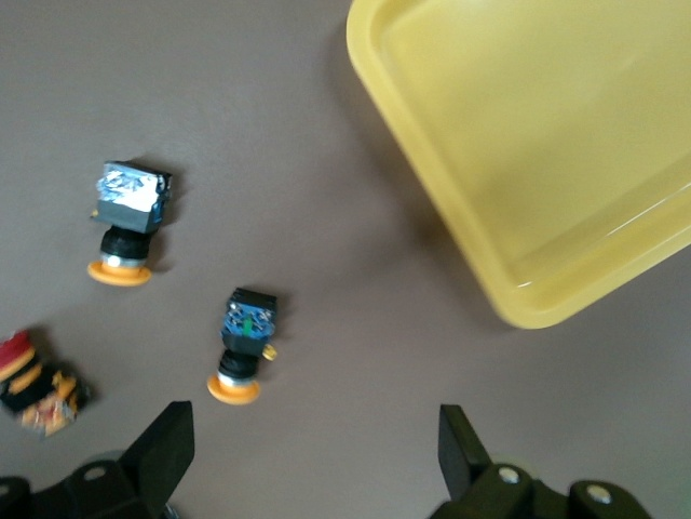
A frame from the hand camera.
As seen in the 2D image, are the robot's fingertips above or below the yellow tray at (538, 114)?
In the 2D image, the robot's fingertips are below the yellow tray at (538, 114).
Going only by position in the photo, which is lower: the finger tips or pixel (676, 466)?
In the photo, pixel (676, 466) appears lower than the finger tips.
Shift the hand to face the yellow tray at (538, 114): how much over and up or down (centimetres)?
That's 14.7cm to the right and 14.8cm up.
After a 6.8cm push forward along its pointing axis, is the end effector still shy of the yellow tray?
Yes.
